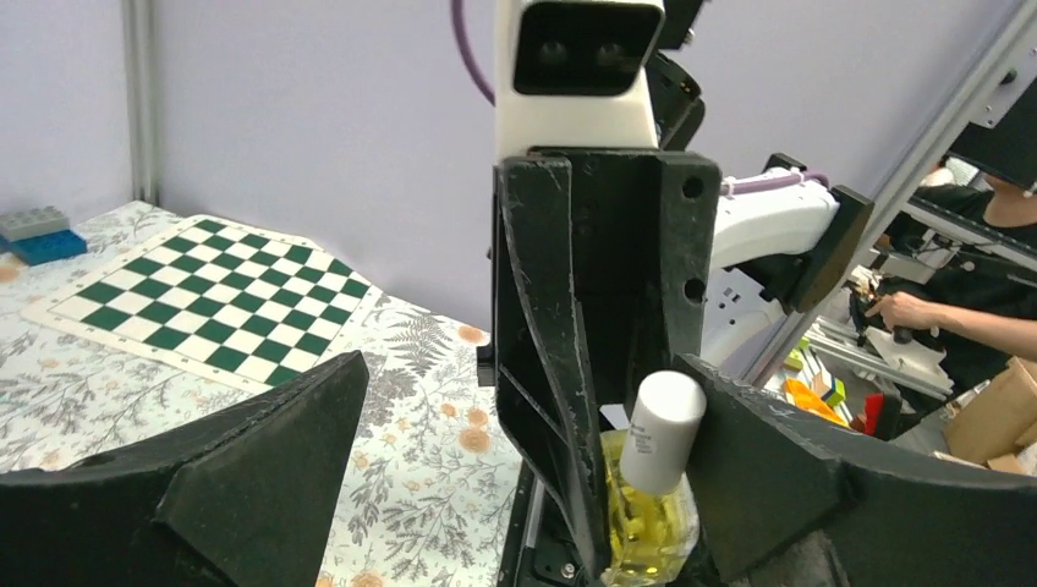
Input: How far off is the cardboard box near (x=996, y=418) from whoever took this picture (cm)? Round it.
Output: The camera is 252 centimetres from the cardboard box near (x=996, y=418).
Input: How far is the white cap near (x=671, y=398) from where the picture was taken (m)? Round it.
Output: It's 0.12 metres away.
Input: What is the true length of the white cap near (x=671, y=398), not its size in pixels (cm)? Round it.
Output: It comes to about 3 centimetres.
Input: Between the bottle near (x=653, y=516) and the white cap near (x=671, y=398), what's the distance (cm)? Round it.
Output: Somewhere around 4 centimetres.
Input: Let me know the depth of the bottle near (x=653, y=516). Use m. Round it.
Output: Its depth is about 0.14 metres.
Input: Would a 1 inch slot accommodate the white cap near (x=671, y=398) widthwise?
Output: Yep.
